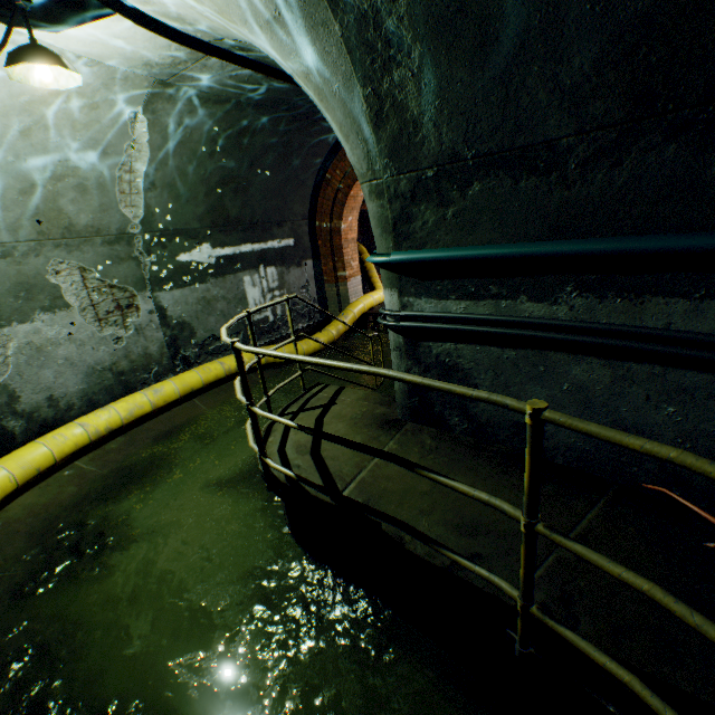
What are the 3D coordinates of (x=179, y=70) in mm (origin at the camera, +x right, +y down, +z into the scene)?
(-1954, -3142, 3920)

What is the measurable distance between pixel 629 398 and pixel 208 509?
4.29 meters

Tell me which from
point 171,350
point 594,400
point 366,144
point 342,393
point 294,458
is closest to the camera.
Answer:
point 594,400

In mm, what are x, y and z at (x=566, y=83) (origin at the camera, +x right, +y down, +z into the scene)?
(1094, -1432, 1867)

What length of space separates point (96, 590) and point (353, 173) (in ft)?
27.5

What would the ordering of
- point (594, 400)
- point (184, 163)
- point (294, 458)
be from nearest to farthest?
1. point (594, 400)
2. point (294, 458)
3. point (184, 163)

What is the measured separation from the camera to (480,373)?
117 inches

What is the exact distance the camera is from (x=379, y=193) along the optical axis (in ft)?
9.40

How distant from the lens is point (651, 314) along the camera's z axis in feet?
6.82

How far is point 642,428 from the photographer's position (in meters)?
2.31

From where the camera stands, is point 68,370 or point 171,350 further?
point 171,350

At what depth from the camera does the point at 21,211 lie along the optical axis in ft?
14.2

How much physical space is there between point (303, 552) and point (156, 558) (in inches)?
62.6

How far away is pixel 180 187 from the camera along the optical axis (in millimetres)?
5848

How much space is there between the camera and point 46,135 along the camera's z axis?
4090mm

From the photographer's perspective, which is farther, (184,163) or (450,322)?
(184,163)

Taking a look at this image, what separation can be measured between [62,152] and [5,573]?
15.3 feet

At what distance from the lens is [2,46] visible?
8.76ft

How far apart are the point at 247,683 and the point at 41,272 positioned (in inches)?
207

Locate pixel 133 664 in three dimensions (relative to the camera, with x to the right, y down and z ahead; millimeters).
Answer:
(-1705, 2334, 2721)

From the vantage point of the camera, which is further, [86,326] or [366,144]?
[86,326]

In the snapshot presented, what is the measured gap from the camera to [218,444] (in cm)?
560

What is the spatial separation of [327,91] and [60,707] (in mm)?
4746
